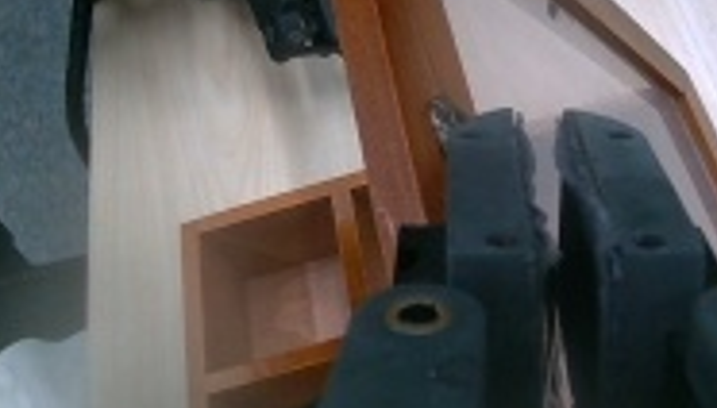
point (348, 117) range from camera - 0.405 m
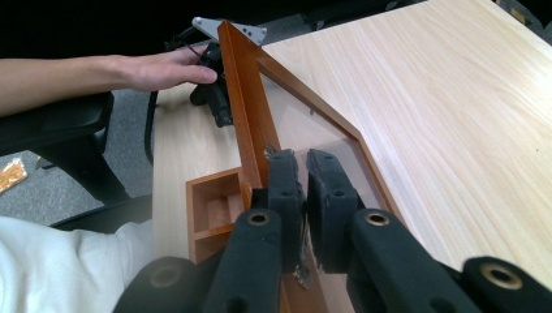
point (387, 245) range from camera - 0.061 m
